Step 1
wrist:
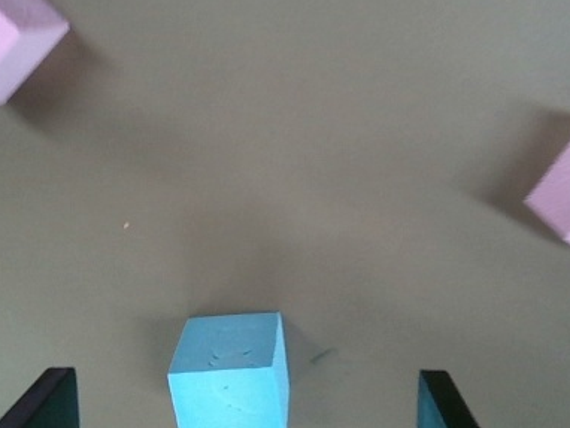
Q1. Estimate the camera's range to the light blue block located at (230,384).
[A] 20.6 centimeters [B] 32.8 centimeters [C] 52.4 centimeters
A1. B

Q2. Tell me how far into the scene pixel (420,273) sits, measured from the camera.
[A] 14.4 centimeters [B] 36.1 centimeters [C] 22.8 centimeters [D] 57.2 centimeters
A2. B

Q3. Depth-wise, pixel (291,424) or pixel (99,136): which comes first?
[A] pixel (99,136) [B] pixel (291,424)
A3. A

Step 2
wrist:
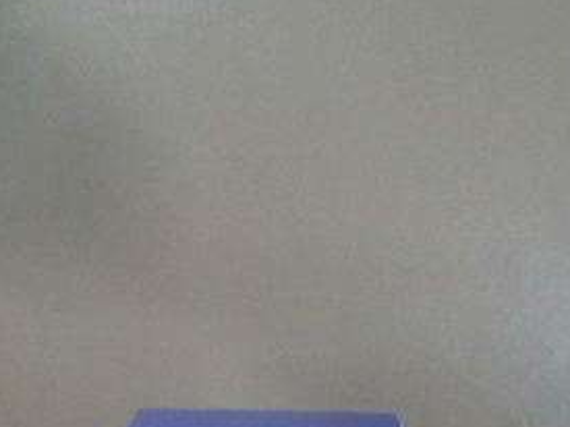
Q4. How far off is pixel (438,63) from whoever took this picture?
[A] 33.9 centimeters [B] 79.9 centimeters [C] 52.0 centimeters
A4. A

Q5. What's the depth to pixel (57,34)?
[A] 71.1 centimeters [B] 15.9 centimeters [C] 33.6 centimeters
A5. C

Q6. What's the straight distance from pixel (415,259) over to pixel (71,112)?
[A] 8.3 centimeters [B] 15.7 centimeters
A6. B

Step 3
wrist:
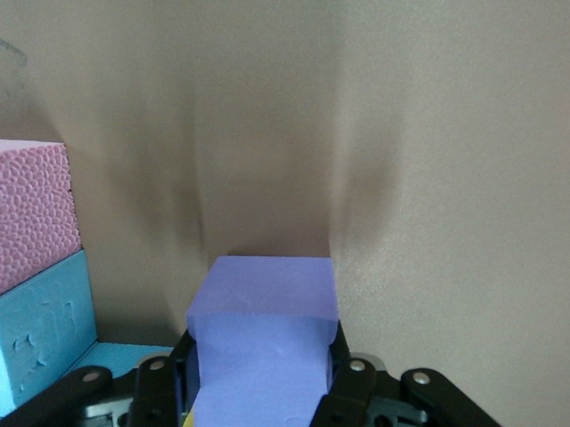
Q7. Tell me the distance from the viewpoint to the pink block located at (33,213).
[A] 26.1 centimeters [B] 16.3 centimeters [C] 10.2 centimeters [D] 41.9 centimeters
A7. B

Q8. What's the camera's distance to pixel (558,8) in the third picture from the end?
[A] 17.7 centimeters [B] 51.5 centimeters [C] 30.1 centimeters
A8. C

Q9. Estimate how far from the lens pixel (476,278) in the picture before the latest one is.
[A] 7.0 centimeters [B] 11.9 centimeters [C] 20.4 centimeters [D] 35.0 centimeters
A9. D

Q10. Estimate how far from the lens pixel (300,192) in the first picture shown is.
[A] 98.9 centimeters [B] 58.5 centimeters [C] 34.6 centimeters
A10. C

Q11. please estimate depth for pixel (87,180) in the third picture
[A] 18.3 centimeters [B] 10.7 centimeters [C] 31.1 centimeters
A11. A

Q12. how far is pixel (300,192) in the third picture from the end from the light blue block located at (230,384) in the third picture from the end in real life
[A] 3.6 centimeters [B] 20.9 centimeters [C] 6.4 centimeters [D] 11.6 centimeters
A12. D

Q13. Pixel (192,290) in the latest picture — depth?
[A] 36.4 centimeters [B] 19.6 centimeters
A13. B

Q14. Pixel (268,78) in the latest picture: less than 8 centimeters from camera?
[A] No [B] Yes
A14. A

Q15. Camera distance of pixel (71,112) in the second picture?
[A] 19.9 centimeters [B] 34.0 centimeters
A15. B

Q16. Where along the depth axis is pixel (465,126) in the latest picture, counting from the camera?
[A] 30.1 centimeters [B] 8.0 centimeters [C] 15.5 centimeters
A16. C

